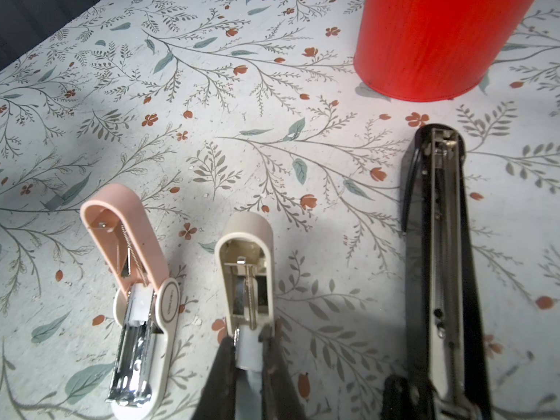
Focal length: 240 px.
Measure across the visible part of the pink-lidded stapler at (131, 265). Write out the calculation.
Physical size: about 10.7 cm
Endpoints: (120, 184), (152, 411)
Size in the image = sqrt((152 - 120)^2 + (411 - 184)^2) = 229 px
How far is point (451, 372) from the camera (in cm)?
10.2
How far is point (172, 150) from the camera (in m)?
0.218
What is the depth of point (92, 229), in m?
0.113
